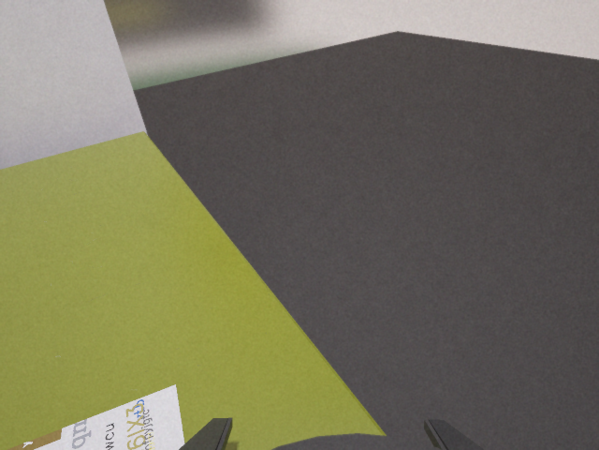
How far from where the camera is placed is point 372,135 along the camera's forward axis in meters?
2.639

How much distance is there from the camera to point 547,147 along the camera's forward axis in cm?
228.4

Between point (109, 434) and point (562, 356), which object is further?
point (562, 356)

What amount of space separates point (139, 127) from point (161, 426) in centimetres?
45.5

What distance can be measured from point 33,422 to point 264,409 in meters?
0.107

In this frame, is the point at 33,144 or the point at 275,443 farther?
the point at 33,144

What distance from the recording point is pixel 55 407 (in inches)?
7.21

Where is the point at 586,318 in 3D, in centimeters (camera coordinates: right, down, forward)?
(95.5, 31.0, 128.5)

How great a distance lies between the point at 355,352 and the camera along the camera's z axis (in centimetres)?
125.1

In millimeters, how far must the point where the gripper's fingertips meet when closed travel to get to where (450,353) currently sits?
1210

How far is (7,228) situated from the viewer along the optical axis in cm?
31.8

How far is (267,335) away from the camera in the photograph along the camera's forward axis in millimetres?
207

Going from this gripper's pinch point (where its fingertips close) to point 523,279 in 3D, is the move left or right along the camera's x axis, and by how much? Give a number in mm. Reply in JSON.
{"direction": "right", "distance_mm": 830}

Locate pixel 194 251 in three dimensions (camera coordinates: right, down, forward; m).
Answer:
(-0.074, 0.019, 0.272)

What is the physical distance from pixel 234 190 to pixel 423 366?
1.390 meters

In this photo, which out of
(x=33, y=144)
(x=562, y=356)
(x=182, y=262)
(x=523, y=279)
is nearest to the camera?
(x=182, y=262)

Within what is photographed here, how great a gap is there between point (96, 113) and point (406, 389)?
106.3 centimetres

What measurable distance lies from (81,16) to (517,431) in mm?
1271

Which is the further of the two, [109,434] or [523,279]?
[523,279]

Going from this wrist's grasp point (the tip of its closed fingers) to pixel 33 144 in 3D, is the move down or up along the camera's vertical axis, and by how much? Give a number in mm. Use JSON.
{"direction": "up", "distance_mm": 177}

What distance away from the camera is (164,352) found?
20.3 centimetres

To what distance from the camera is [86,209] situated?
33.2 cm

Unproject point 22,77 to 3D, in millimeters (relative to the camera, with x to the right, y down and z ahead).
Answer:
(-317, -169, 442)

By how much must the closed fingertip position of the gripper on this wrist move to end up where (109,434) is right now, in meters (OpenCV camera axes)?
(-0.095, 0.014, 0.018)

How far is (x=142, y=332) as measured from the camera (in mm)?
216

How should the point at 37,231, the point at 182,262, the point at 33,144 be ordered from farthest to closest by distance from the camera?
the point at 33,144
the point at 37,231
the point at 182,262

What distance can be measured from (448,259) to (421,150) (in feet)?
3.368
